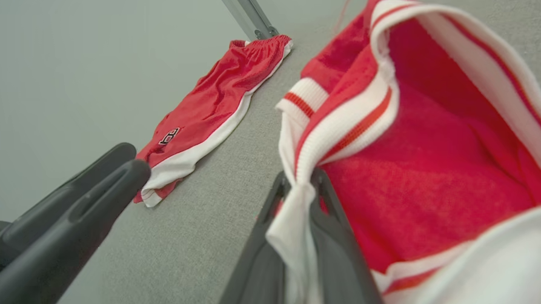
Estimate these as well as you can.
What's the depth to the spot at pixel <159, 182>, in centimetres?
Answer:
34.2 centimetres.
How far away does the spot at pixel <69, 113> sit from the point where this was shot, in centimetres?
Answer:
Around 70.4 centimetres.
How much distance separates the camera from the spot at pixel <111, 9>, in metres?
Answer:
About 0.730 metres from the camera.
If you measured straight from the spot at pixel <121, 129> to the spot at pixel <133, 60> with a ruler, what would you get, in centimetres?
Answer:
Straight line: 17.6 centimetres.
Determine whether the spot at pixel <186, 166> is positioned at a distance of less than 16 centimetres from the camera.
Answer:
No.
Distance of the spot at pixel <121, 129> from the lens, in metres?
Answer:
I'd say 0.775 metres.
